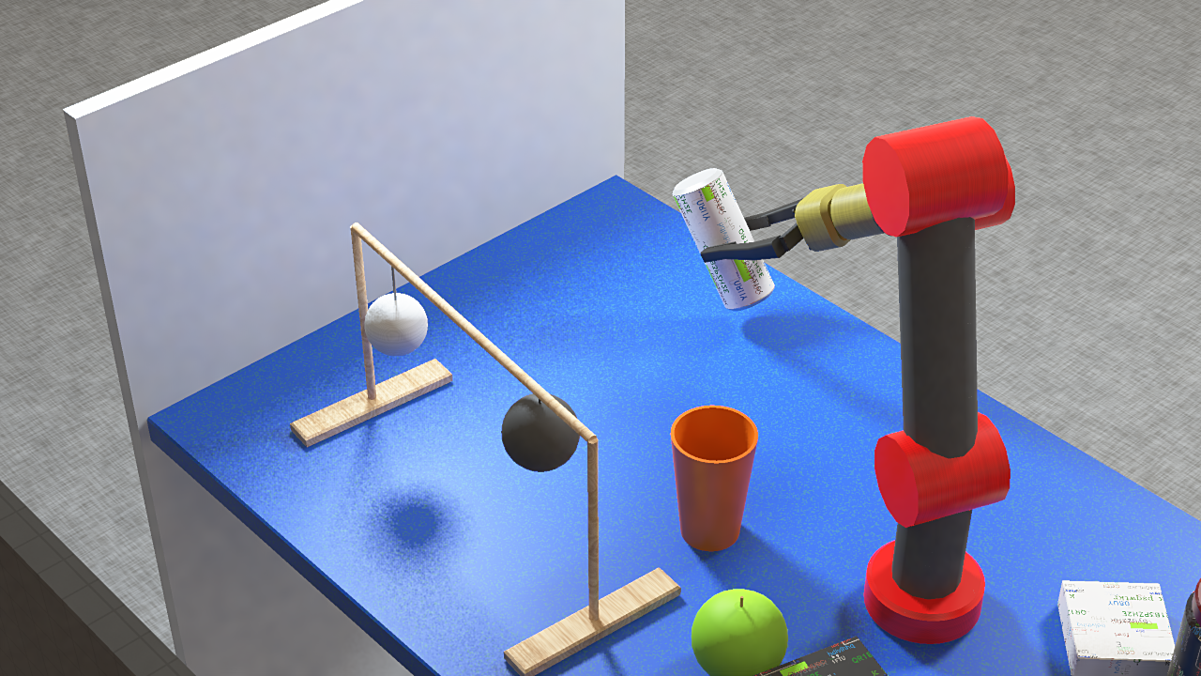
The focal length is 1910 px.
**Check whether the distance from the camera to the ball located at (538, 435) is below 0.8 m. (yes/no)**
No.

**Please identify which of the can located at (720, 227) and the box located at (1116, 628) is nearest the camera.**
The box.

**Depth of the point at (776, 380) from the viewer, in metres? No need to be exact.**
1.8 m.

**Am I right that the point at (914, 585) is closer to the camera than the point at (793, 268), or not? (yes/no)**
Yes.

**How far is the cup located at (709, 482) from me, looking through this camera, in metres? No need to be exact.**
1.6 m.

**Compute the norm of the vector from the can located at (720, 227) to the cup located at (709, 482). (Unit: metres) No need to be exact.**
0.3 m.

